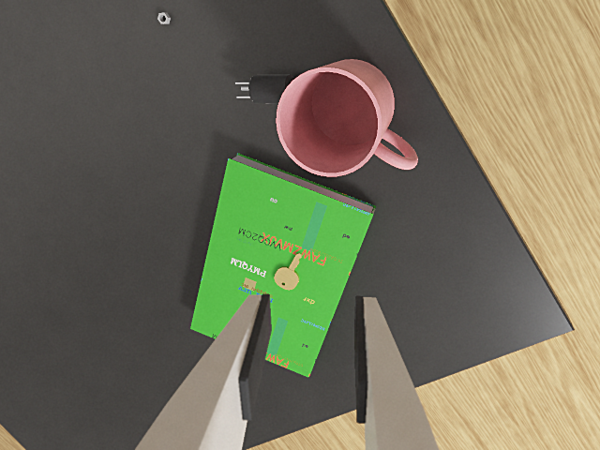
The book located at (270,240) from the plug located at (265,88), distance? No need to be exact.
6 in

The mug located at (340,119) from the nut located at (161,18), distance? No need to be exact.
8 in

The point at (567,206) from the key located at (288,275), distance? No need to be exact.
41 in

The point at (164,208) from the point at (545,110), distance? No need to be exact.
41 in

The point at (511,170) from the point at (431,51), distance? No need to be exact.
15 in

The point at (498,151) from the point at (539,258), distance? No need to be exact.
14 in

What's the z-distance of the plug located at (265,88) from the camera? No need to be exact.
17 in

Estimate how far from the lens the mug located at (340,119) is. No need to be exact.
17 in

